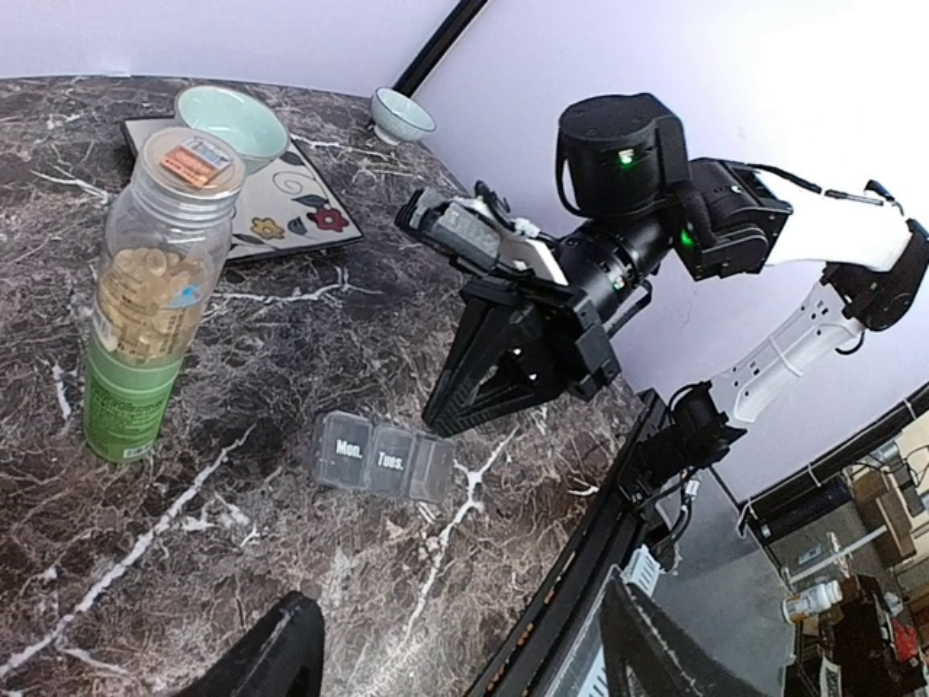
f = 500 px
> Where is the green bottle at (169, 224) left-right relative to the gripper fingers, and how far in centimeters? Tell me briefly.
9.5 cm to the left, roughly.
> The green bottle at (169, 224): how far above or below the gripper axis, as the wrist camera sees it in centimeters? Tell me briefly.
Roughly 6.7 cm up.
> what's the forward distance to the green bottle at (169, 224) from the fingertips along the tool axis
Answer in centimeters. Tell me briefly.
8.2 cm or so.
